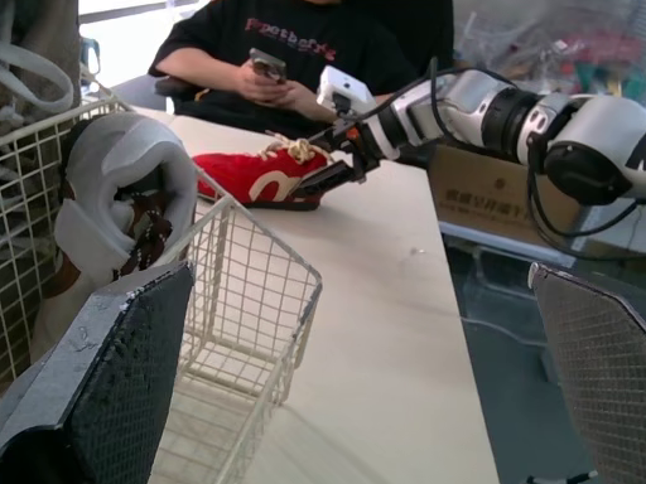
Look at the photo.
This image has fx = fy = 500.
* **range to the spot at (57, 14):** 21.1 cm
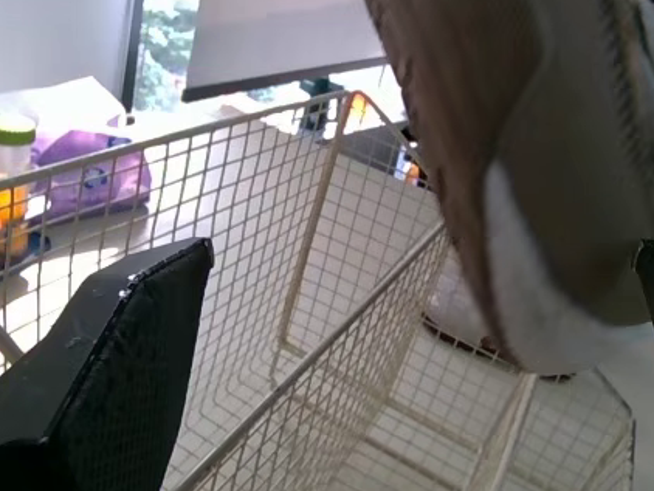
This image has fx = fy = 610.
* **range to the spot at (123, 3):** 96.8 cm
